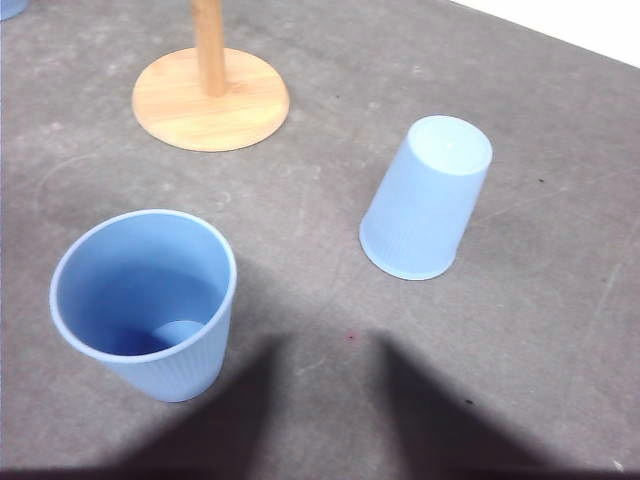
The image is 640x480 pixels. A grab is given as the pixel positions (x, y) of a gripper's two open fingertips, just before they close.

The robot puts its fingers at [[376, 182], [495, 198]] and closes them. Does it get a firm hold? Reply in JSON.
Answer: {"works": true}

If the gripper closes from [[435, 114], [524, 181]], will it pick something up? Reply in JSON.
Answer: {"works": false, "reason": "misses"}

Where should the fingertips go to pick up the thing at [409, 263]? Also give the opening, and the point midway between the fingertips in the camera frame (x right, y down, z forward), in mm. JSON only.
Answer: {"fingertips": [[377, 161], [490, 207]], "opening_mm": 84, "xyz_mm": [72, -38, 314]}

